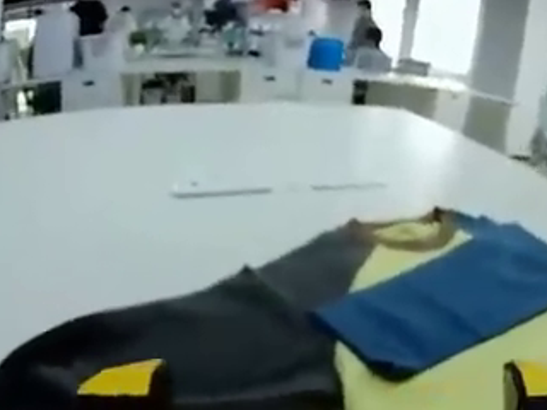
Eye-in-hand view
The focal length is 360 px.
[request] Give me the range from the camera to the shirt near <457, 376>.
[reply] 19.4 cm
[request] Work out how far the grey sleeve near <183, 361> is from the camera's viewpoint.
[reply] 20.2 cm
[request] How far off is the white desk near <29, 240> from whoever took this picture?
[reply] 33.1 cm
[request] Depth reading at the surface at <86, 142>?
[reply] 62.7 cm
